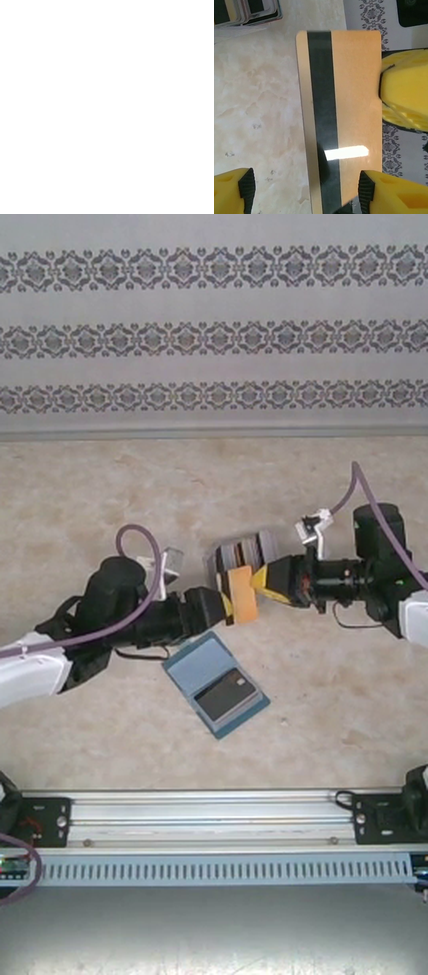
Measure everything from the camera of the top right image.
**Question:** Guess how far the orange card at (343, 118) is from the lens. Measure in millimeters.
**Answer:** Roughly 100mm.

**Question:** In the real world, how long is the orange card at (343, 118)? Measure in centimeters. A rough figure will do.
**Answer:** Roughly 8cm.

